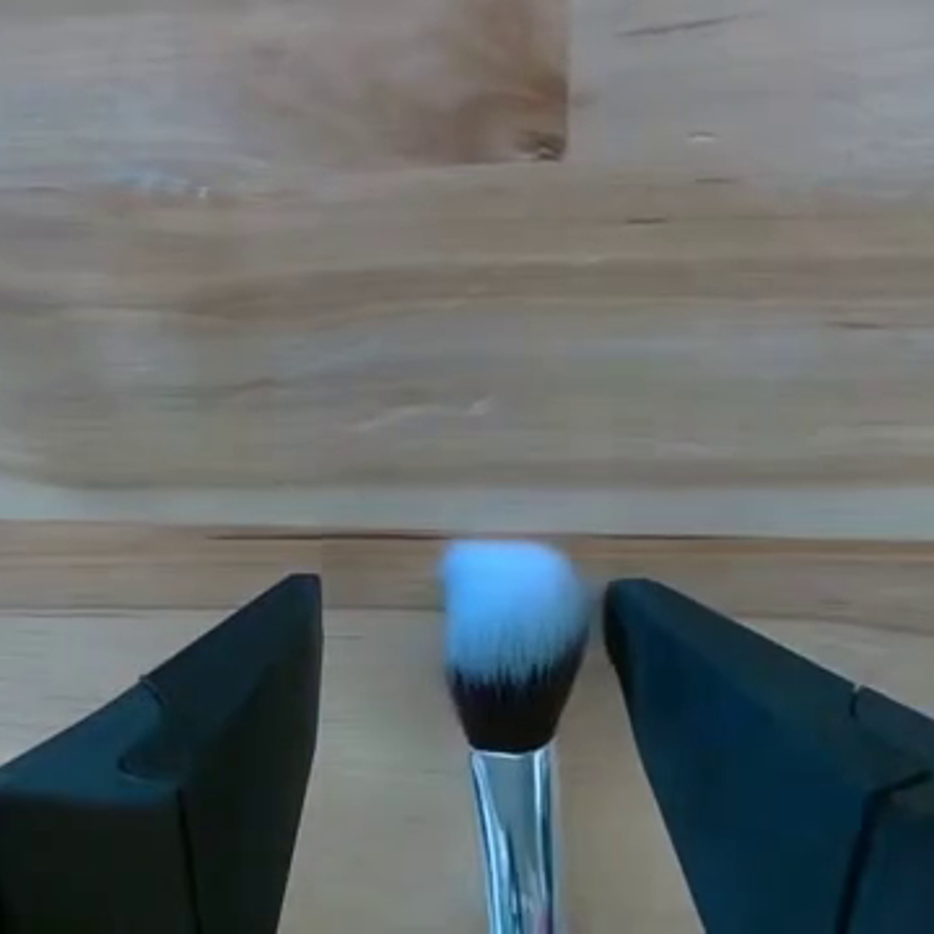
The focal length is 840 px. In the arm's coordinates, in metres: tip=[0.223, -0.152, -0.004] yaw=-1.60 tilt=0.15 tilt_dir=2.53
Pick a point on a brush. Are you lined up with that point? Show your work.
Brush: pixel (517, 598)
Going straight down, the gripper lands at: (487, 621)
Gap right in the picture ≈ 0.003 m
Gap up in the picture ≈ 0.005 m
Picture right, in the arm's axes = (cos(yaw), sin(yaw)) = (cos(-1.60), sin(-1.60)) = (-0.029, -1.000)
Picture up, in the arm's axes = (-sin(yaw), cos(yaw)) = (1.000, -0.029)
Move = gap right × picture right + gap up × picture up = 0.003 × (-0.029, -1.000) + 0.005 × (1.000, -0.029) = (0.005, -0.003) m
Target = tip + move = (0.223, -0.152) + (0.005, -0.003) = (0.228, -0.155) m
Length of the move = √(0.005² + (-0.003)²) = 0.006 m
Lined up (within 0.02 m)? 0.006 < 0.02, so yes
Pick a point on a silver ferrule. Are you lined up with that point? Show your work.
Silver ferrule: pixel (517, 808)
Going straight down, the gripper lands at: (487, 621)
Gap right in the picture ≈ 0.005 m
Gap up in the picture ≈ -0.027 m
Picture right, in the arm's axes = (cos(yaw), sin(yaw)) = (cos(-1.60), sin(-1.60)) = (-0.029, -1.000)
Picture up, in the arm's axes = (-sin(yaw), cos(yaw)) = (1.000, -0.029)
Move = gap right × picture right + gap up × picture up = 0.005 × (-0.029, -1.000) + (-0.027) × (1.000, -0.029) = (-0.027, -0.004) m
Target = tip + move = (0.223, -0.152) + (-0.027, -0.004) = (0.196, -0.156) m
Length of the move = √((-0.027)² + (-0.004)²) = 0.027 m
Lined up (within 0.02 m)? 0.027 ≥ 0.02, so no
